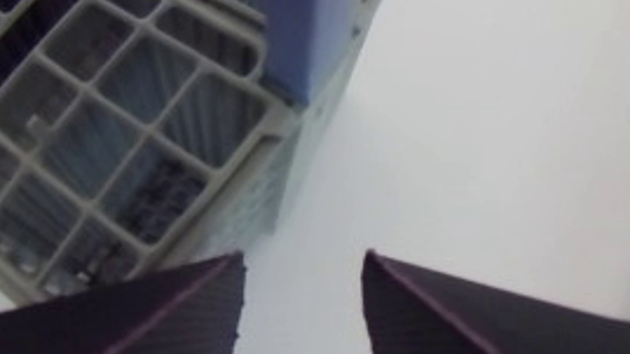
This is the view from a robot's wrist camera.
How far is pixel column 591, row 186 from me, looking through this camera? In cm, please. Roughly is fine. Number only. 25
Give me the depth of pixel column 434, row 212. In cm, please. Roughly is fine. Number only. 23
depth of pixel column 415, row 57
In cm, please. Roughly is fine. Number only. 26
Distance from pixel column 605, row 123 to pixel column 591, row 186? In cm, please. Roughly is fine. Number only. 4
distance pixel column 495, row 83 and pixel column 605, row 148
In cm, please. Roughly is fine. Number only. 7
